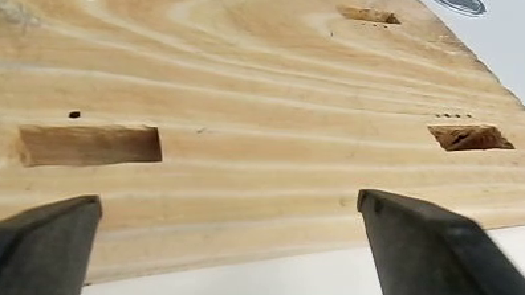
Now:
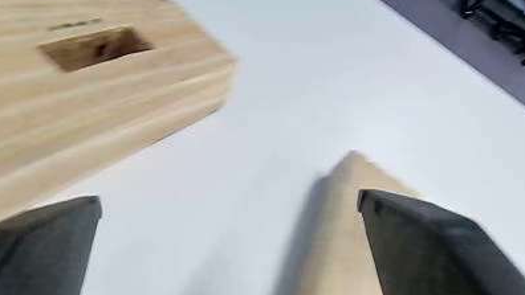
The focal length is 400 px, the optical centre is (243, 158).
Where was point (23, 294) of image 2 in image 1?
on the gripper
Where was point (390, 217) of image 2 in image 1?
on the gripper
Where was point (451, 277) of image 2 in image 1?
on the gripper
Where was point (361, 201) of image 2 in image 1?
on the gripper
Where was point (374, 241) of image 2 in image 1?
on the gripper
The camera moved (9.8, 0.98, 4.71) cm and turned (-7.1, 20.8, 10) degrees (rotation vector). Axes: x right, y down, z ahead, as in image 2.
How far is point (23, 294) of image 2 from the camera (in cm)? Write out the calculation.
Match in image 1: it moves with the camera, so can't triangulate
Depth ~ 6.7 cm
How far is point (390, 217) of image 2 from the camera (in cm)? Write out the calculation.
Match in image 1: it moves with the camera, so can't triangulate
Depth ~ 8.6 cm
